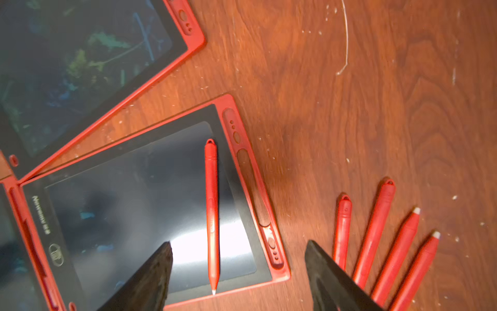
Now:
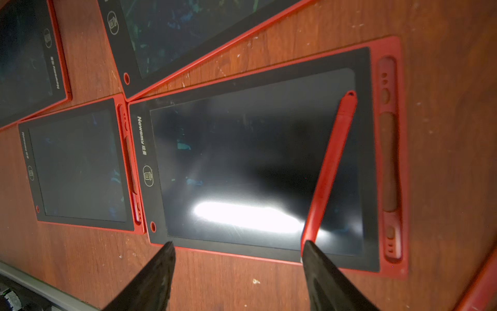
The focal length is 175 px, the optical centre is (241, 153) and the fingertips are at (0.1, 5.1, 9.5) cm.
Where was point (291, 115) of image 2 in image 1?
[173, 166]
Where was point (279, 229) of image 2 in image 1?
[190, 269]
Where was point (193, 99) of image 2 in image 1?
[86, 169]
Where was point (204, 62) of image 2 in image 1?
[91, 132]
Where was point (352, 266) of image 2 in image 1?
[253, 282]
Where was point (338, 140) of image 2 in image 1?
[211, 180]
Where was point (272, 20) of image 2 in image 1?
[140, 90]
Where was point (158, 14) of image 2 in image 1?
[36, 95]
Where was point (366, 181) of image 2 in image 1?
[242, 207]
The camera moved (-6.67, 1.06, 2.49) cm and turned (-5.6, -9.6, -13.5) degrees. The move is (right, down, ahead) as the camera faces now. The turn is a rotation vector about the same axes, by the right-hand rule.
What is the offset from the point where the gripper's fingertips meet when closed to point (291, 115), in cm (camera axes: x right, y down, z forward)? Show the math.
Same point in image 1: (173, 166)
Lens distortion: small
Without the rotation = (173, 166) rotated by (5.6, 9.6, 13.5) degrees = (206, 137)
Shift in x = 206 - 291 = -85 px
Pixels from centre = 206 - 241 = -35 px
Depth = (focal length * move right - pixels from centre * move ahead) / shift = (175 * (-6.67) - (-35) * 2.49) / (-85) = (-1167.25 - (-87.15)) / (-85) = -1080.1 / (-85) = 12.7 cm
Right of the camera: about 3.6 cm
Down from the camera: about -2.6 cm
Offset = (right, down, depth) - fingertips = (3.6, -2.6, 12.7) - (0.1, 5.1, 9.5) = (3.5, -7.7, 3.2) cm
Between the fingers? no
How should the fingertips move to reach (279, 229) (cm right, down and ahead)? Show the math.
Same point in image 1: (190, 269)
Lens distortion: small
Without the rotation = (190, 269) rotated by (5.6, 9.6, 13.5) degrees = (201, 232)
Shift in x = 201 - 279 = -78 px
Pixels from centre = 201 - 241 = -40 px
Depth = (focal length * move right - pixels from centre * move ahead) / shift = (175 * (-6.67) - (-40) * 2.49) / (-78) = (-1167.25 - (-99.6)) / (-78) = -1067.65 / (-78) = 13.7 cm
Right of the camera: about 3.0 cm
Down from the camera: about 5.6 cm
Offset = (right, down, depth) - fingertips = (3.0, 5.6, 13.7) - (0.1, 5.1, 9.5) = (2.9, 0.5, 4.2) cm
Between the fingers? no
